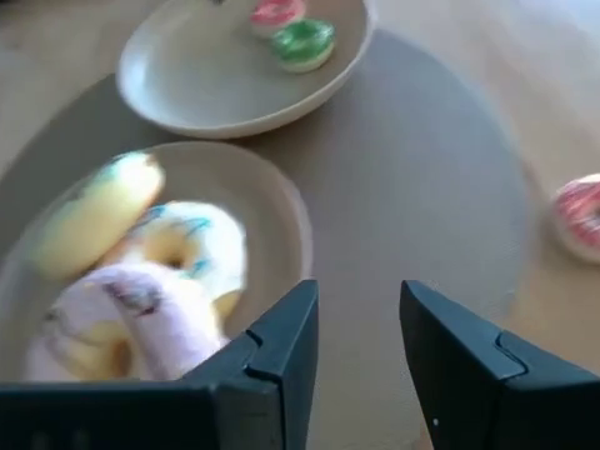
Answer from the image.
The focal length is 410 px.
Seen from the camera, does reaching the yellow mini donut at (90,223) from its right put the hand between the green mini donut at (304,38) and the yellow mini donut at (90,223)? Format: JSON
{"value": "yes"}
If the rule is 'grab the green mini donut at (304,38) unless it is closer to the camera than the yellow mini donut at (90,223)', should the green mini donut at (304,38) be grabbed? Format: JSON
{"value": "yes"}
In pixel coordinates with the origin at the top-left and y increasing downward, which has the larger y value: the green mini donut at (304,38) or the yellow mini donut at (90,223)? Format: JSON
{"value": "the yellow mini donut"}
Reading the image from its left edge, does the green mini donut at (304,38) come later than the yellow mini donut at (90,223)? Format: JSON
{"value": "yes"}
